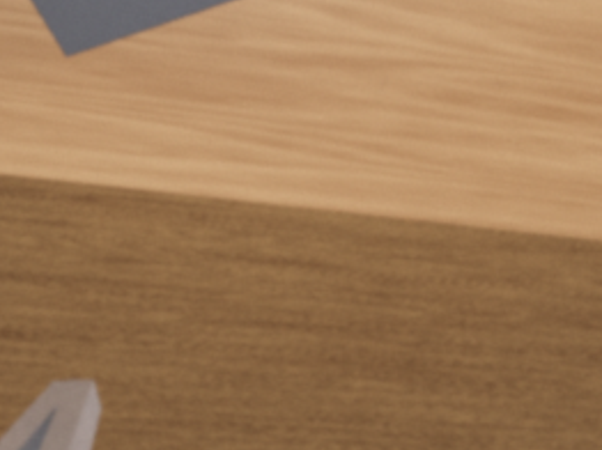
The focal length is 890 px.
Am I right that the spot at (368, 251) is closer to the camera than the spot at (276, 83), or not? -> No
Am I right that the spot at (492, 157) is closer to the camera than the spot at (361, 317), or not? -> Yes
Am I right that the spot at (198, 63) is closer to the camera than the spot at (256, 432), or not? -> Yes
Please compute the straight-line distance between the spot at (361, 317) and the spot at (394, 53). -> 1261mm
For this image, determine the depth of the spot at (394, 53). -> 349mm
